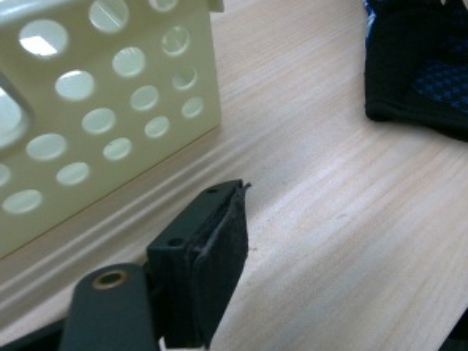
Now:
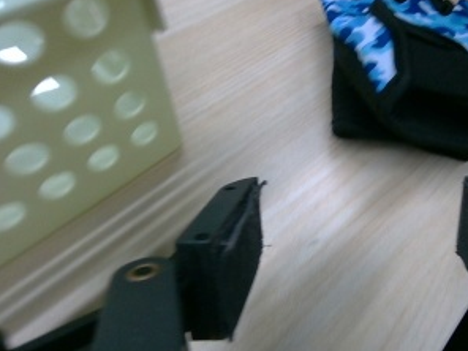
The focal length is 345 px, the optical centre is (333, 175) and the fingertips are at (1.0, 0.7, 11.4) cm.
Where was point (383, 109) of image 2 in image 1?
[410, 98]
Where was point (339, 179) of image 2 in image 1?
[366, 159]
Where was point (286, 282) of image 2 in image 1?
[300, 262]
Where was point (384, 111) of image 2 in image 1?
[412, 99]
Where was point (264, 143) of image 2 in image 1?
[297, 123]
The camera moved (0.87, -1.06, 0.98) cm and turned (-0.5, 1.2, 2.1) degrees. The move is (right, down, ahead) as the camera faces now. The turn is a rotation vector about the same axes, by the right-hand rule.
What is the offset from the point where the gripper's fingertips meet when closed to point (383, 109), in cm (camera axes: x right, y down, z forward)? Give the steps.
Match in image 1: (410, 98)
Lens distortion: small
Corrected for the turn = (410, 98) rotated by (0.5, -1.2, -2.1) degrees = (400, 93)
Shift in x = 400 - 383 = 17 px
Pixels from centre = 400 - 333 = 67 px
Depth = (focal length × move right - pixels from centre × move ahead) / shift = (345 × 0.87 - 67 × 0.98) / 17 = (300.15 - 65.66) / 17 = 234.49 / 17 = 13.8 cm
Right of the camera = (x - centre x) × depth / focal length = (383 - 333) × 13.8 / 345 = 2.0 cm
Down from the camera = (y - centre y) × depth / focal length = (109 - 175) × 13.8 / 345 = -2.6 cm
Offset = (right, down, depth) - fingertips = (2.0, -2.6, 13.8) - (1.0, 0.7, 11.4) = (1.0, -3.3, 2.4) cm
Between the fingers? no
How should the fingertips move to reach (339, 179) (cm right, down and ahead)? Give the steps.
Match in image 1: (366, 159)
Lens distortion: small
Corrected for the turn = (366, 159) rotated by (0.5, -1.2, -2.1) degrees = (358, 155)
Shift in y = 155 - 179 = -24 px
Pixels from centre = 155 - 175 = -20 px
Depth = (focal length × move down - pixels from centre × move ahead) / shift = (345 × (-1.06) - (-20) × 0.98) / (-24) = (-365.7 - (-19.6)) / (-24) = -346.1 / (-24) = 14.4 cm
Right of the camera = (x - centre x) × depth / focal length = (339 - 333) × 14.4 / 345 = 0.3 cm
Down from the camera = (y - centre y) × depth / focal length = (179 - 175) × 14.4 / 345 = 0.2 cm
Offset = (right, down, depth) - fingertips = (0.3, 0.2, 14.4) - (1.0, 0.7, 11.4) = (-0.7, -0.5, 3.0) cm
Between the fingers? no
